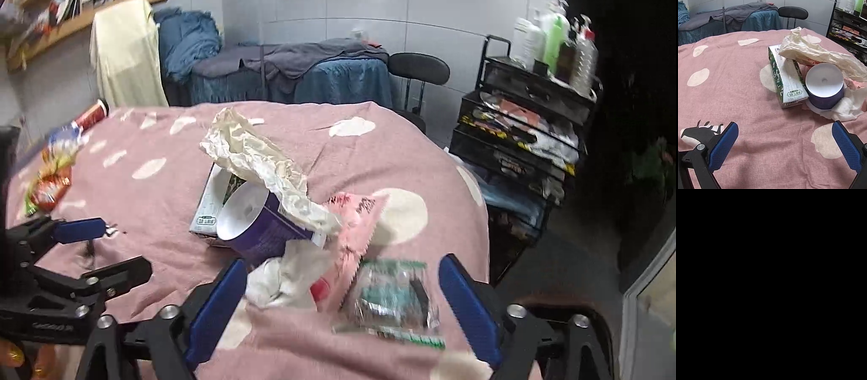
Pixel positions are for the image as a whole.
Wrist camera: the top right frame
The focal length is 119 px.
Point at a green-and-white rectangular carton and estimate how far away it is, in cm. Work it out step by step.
Position in the image: (788, 79)
Edges: (773, 78), (800, 71)
Span in pixels = √((800 - 773)² + (78 - 71)²) = 28 px
True span ≈ 5.0 cm
Depth = focal length · true span / span in pixels = 119 · 5.0 / 28 = 21.2 cm
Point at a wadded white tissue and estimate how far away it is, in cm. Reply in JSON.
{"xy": [846, 108], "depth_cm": 17.6}
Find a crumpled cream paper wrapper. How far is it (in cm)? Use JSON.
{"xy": [823, 56], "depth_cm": 15.7}
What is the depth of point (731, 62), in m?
0.268
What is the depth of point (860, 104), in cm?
18.0
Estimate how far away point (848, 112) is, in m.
0.173
